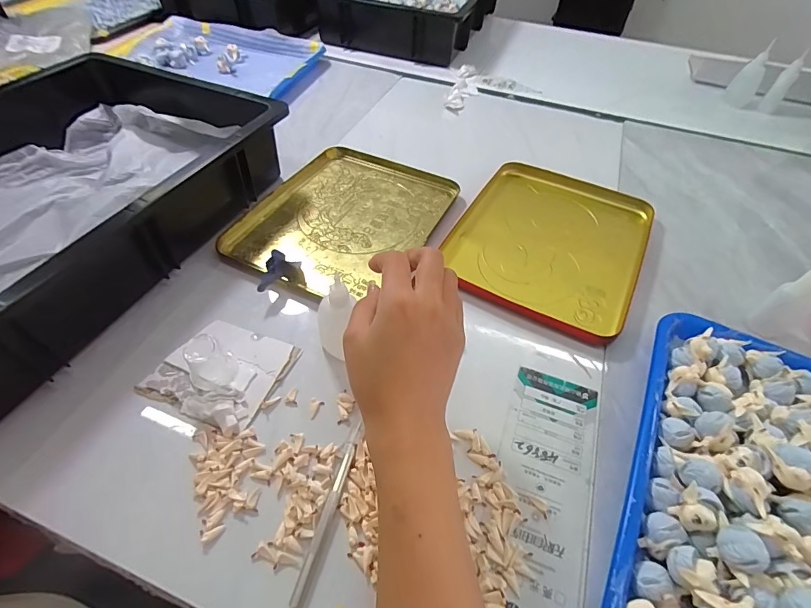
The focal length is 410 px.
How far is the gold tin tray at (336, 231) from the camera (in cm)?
50.4
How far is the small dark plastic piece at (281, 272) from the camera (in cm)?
42.9
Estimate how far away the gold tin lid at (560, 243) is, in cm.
48.6
